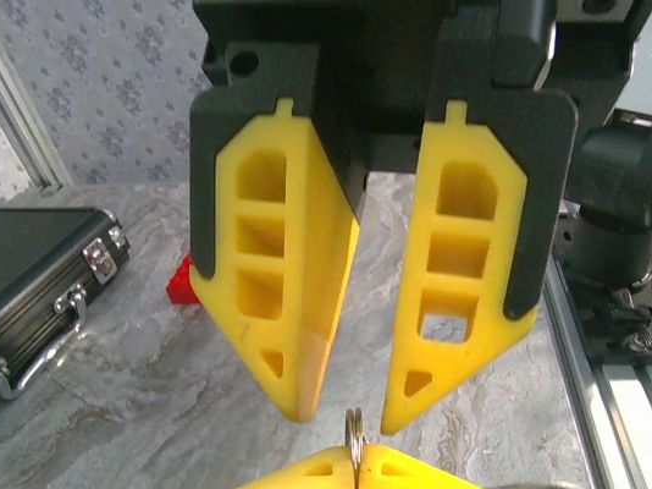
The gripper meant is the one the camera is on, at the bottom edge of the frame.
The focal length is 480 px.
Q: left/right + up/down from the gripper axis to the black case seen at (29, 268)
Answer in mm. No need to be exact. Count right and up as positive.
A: -280, -86
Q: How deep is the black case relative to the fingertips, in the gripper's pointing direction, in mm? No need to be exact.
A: 310
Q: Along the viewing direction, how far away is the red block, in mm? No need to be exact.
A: 455
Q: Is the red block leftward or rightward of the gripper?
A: left
